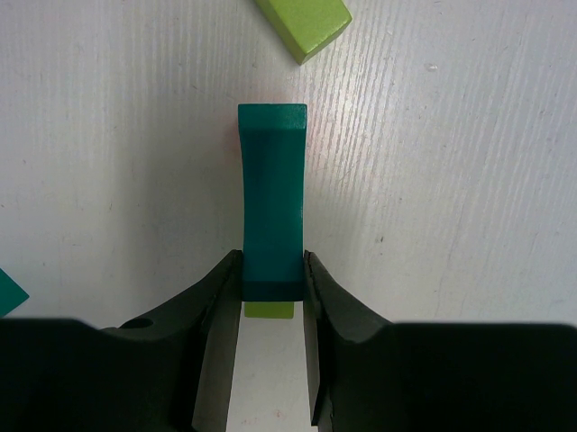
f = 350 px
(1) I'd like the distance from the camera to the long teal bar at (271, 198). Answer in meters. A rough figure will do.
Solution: ~0.14 m
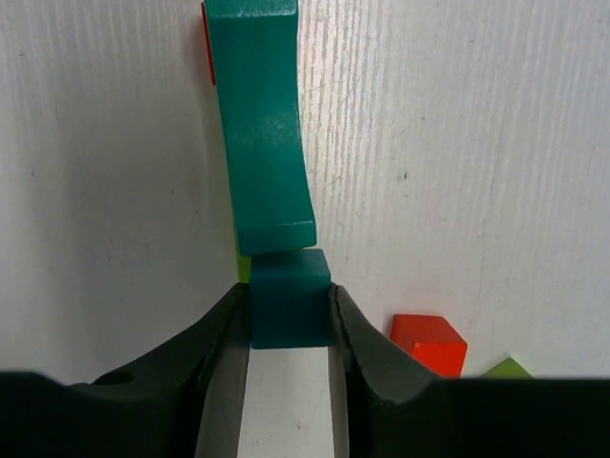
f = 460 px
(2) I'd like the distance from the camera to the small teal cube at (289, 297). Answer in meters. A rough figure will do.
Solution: ~0.14 m
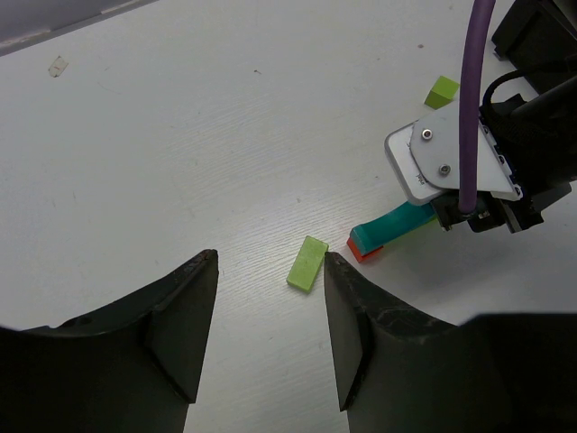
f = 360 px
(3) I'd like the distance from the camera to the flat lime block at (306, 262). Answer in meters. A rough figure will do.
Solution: ~0.35 m
